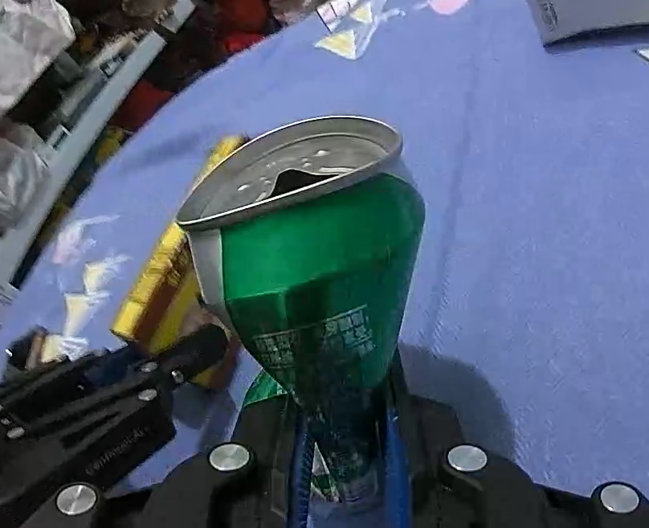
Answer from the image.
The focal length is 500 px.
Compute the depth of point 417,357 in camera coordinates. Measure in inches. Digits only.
7.4
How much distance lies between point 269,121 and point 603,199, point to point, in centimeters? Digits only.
28.8
